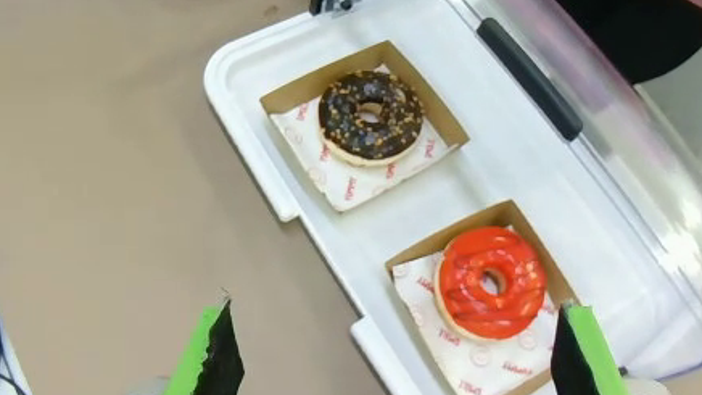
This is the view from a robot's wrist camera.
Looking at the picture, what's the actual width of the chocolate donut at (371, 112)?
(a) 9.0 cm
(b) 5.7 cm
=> (a)
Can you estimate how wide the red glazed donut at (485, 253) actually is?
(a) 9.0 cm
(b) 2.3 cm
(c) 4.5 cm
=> (a)
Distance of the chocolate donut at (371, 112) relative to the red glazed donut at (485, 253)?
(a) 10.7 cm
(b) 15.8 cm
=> (b)
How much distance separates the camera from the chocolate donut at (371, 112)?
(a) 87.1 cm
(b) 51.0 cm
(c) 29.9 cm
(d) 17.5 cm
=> (b)
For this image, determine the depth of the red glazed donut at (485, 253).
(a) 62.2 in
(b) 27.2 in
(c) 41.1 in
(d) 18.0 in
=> (d)
